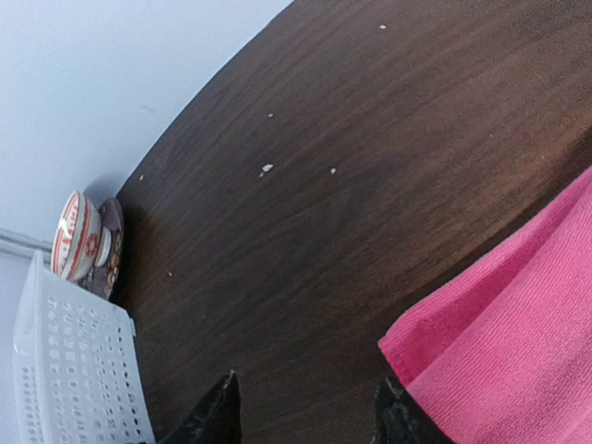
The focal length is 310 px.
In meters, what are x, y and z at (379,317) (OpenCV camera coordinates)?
(0.037, 0.042, 0.146)

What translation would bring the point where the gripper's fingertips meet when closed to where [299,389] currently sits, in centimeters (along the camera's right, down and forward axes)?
(-0.4, 3.5, 6.6)

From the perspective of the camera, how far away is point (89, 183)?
355mm

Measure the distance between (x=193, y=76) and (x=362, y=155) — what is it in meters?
0.242

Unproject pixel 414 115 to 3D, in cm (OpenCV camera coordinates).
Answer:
(6.3, -6.7, 16.3)

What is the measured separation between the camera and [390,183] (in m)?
0.161

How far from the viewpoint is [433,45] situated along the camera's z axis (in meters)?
0.166

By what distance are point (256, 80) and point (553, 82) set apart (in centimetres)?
23.3

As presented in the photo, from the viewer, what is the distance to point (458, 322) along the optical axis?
0.385ft

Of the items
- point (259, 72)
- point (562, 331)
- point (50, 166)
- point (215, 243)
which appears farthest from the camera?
point (50, 166)

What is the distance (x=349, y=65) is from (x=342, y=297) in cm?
15.9

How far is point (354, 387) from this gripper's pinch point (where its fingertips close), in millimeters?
60

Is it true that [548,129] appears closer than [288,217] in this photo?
Yes

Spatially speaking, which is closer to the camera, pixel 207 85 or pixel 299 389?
pixel 299 389

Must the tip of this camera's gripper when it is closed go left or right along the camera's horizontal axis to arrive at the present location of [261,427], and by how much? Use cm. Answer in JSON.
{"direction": "left", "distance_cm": 2.7}

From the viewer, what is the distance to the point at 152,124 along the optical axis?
1.085 feet

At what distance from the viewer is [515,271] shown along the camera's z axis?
0.356 feet

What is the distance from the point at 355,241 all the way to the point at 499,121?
10.1 centimetres

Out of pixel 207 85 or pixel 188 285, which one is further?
pixel 207 85

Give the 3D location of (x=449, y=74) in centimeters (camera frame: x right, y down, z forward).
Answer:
(8.6, -9.3, 15.5)

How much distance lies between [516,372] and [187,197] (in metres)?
0.269

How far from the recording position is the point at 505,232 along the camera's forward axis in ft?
0.399

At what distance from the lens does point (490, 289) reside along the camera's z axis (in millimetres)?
113

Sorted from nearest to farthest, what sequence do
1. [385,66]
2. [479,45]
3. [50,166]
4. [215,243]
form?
[479,45] < [385,66] < [215,243] < [50,166]

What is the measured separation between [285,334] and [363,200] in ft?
0.288

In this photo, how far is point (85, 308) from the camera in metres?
0.217

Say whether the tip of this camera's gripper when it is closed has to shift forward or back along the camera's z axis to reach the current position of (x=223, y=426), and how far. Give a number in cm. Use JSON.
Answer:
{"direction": "back", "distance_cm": 2.8}
